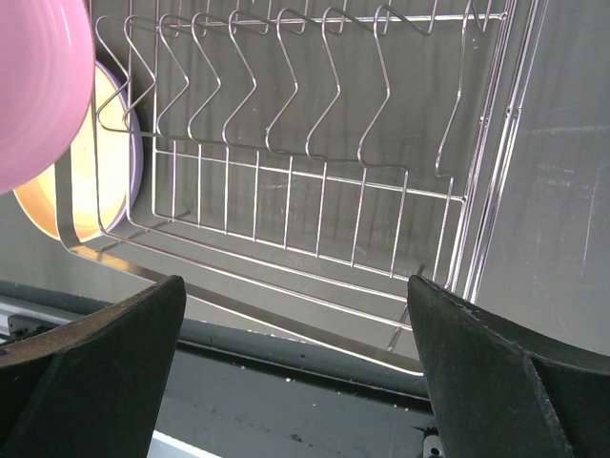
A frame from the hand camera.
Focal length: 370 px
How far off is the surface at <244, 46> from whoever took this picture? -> 0.321 metres.
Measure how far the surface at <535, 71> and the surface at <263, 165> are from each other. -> 0.212 metres.
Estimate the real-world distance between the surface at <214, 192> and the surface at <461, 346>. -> 0.298 metres.
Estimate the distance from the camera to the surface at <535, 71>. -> 0.235 metres.
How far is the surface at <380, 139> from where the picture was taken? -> 0.284 metres.
